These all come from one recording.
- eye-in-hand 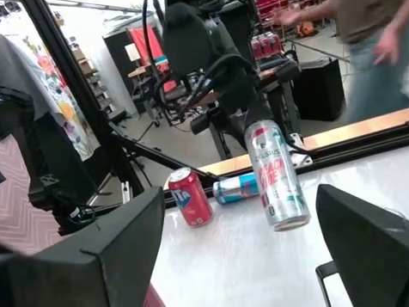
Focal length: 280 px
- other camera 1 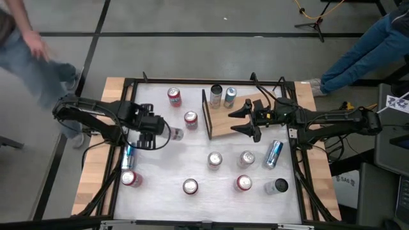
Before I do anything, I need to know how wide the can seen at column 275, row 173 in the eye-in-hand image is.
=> About 55 millimeters
